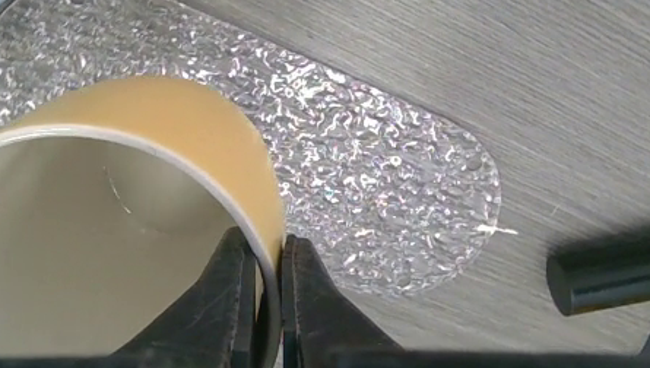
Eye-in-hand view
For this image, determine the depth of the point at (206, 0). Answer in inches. 12.1 in
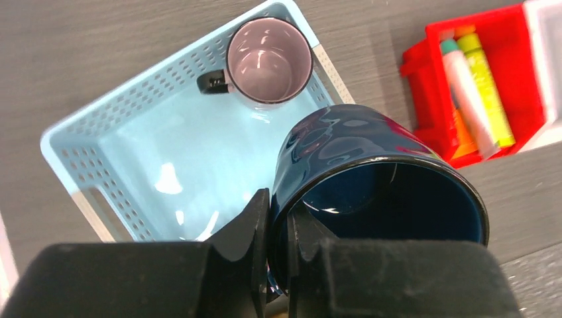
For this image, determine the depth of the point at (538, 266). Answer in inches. 16.7 in
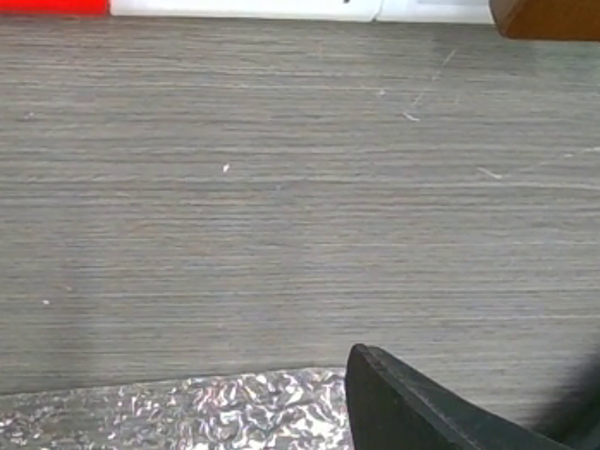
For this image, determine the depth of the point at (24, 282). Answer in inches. 12.4 in
